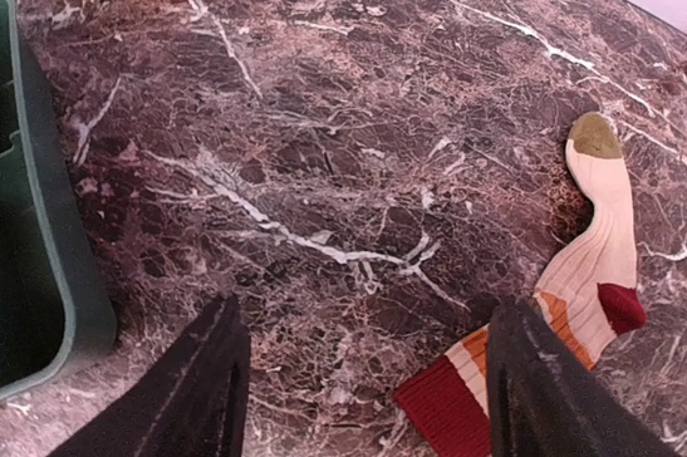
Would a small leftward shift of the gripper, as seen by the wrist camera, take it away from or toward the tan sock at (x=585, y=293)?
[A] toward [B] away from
[B]
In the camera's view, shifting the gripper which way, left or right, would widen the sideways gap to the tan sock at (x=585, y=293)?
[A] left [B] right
[A]
